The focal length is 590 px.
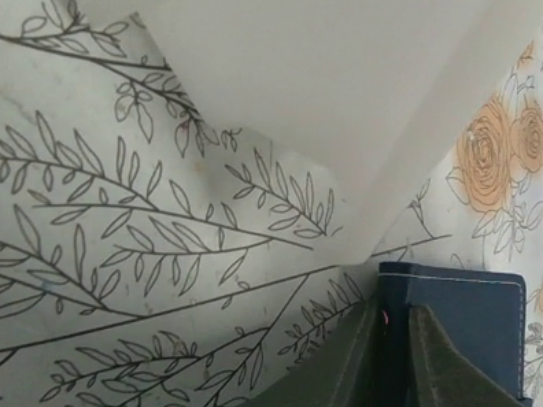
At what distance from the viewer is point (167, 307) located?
0.113 metres

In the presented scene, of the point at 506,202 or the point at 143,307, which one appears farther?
the point at 506,202

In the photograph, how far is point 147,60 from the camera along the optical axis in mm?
112

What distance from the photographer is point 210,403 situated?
4.67 inches

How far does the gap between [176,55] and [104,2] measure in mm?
13

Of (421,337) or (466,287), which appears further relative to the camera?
(466,287)

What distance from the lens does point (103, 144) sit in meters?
0.106

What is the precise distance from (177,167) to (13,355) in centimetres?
4.1

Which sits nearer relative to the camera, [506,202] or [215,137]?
[215,137]

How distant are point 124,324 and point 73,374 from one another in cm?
1.1

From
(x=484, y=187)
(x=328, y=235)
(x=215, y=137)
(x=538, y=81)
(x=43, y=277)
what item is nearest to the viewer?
(x=43, y=277)

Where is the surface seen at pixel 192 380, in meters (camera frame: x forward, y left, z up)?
(0.116, 0.015, -0.034)

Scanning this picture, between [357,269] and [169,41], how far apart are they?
0.072 m

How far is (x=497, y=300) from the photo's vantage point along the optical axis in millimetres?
172

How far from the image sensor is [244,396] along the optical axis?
12.4cm

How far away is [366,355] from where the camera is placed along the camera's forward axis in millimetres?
117

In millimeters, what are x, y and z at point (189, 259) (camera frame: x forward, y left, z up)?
(117, 15, -11)

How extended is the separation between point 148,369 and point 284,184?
48 mm

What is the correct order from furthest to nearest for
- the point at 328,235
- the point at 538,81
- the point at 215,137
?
the point at 538,81
the point at 328,235
the point at 215,137

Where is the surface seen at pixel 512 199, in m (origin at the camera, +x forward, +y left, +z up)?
(0.210, -0.090, 0.002)

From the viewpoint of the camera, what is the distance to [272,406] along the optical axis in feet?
0.273

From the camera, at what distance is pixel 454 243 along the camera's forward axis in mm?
181
